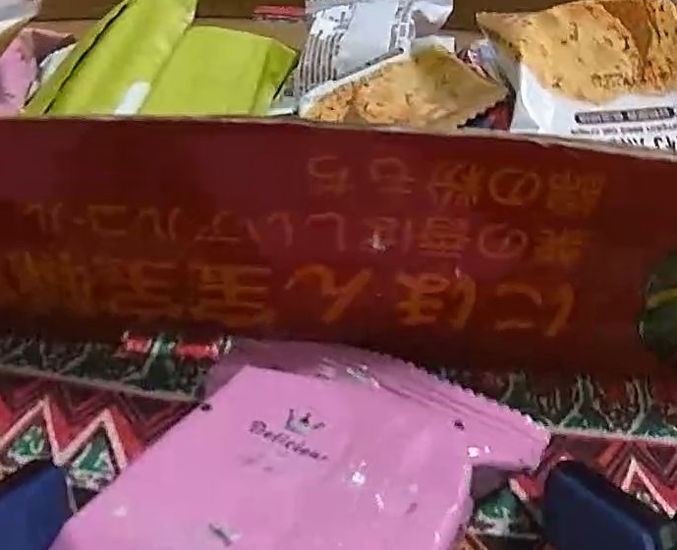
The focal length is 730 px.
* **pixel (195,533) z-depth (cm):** 11.5
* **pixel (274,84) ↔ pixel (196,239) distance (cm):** 12.5
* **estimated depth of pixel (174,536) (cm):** 11.4
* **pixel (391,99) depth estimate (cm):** 21.5
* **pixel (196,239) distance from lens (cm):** 15.3
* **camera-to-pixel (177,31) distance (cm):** 24.5
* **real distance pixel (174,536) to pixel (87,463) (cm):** 5.1
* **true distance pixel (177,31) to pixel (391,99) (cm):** 8.6
